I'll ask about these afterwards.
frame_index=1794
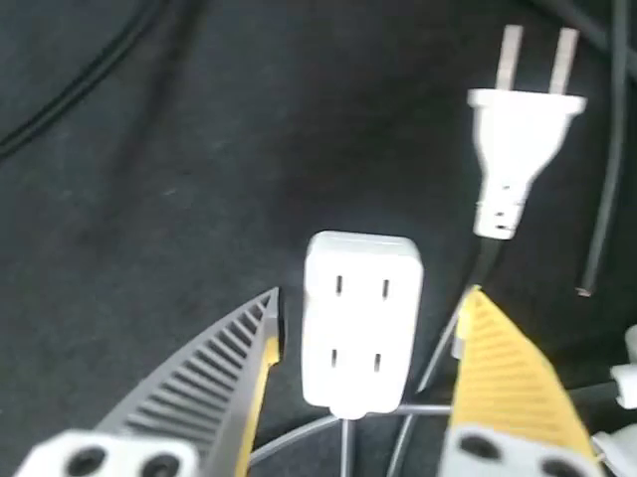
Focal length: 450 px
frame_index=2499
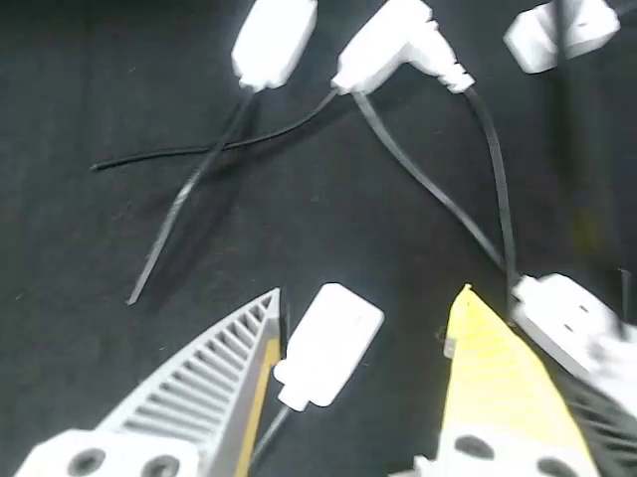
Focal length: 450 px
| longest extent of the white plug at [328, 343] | 59 mm. |
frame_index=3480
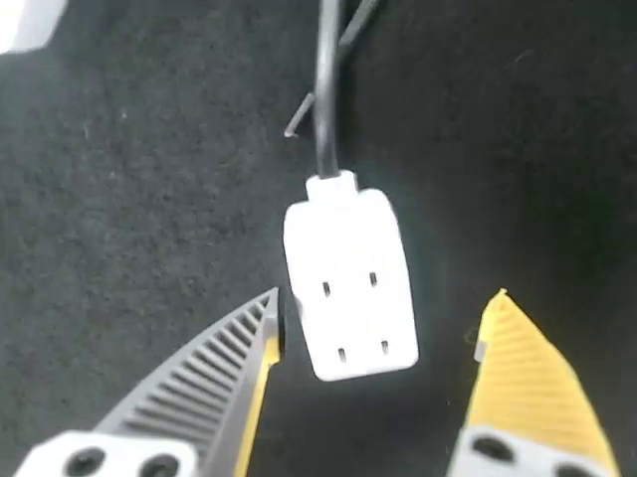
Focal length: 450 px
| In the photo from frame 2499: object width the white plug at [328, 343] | 32 mm. |
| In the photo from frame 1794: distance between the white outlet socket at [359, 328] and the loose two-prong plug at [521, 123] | 66 mm. |
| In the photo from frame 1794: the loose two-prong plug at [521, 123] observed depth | 112 mm. |
